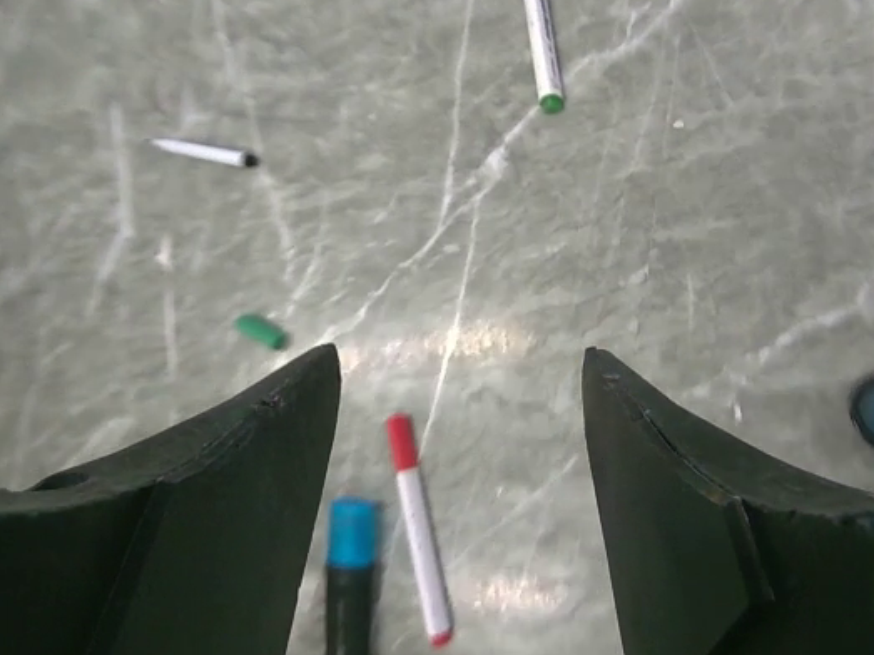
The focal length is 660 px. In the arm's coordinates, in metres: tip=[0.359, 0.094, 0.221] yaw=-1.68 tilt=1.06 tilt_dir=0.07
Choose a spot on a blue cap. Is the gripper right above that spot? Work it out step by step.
Blue cap: at (355, 515)
Spot straight below the gripper: (598, 377)
Offset right in the picture ~ -0.133 m
Offset up in the picture ~ -0.075 m
Picture right, in the arm's axes = (cos(yaw), sin(yaw)) = (cos(-1.68), sin(-1.68)) = (-0.109, -0.994)
Picture up, in the arm's axes = (-sin(yaw), cos(yaw)) = (0.994, -0.109)
Move = offset right * picture right + offset up * picture up = -0.133 * (-0.109, -0.994) + (-0.075) * (0.994, -0.109) = (-0.060, 0.140) m
Target = tip + move = (0.359, 0.094) + (-0.060, 0.140) = (0.299, 0.234) m
Distance to move = sqrt((-0.060)**2 + 0.140**2) = 0.152 m
Lined up (within 0.02 m)? 0.152 >= 0.02, so no
